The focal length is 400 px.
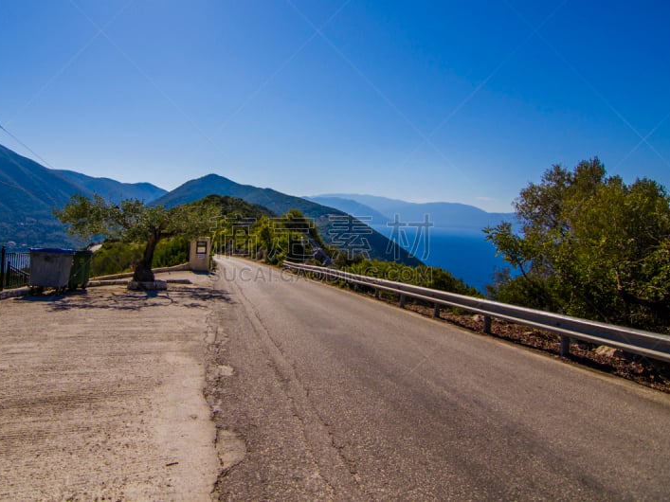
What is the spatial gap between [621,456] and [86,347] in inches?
268

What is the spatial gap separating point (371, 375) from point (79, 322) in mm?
6362

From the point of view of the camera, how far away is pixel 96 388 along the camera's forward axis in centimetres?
434

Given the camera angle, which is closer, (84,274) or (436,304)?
(436,304)

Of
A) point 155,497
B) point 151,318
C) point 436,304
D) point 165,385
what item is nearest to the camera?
point 155,497

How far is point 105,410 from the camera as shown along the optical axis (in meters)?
3.78

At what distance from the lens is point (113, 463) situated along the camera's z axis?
112 inches

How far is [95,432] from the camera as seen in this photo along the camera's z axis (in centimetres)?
332

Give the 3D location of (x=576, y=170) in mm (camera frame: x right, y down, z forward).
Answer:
(15817, -5245, 26751)

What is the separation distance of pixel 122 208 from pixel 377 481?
15.7 meters

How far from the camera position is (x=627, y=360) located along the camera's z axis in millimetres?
6377

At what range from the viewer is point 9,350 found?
565 cm

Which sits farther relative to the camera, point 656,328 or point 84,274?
point 84,274

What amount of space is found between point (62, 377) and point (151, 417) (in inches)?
70.6

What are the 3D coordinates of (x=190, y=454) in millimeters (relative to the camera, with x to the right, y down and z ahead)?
(-1134, 1586, 3062)

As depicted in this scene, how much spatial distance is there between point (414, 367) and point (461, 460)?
253cm

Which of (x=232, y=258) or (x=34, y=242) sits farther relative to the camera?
(x=34, y=242)

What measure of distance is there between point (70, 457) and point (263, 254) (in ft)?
121

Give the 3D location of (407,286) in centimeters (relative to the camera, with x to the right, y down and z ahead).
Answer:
(215, 106, 1192)

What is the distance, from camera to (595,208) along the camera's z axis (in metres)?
9.63

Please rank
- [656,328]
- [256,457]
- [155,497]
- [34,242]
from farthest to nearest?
1. [34,242]
2. [656,328]
3. [256,457]
4. [155,497]

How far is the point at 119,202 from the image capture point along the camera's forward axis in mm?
15651

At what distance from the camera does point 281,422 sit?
144 inches
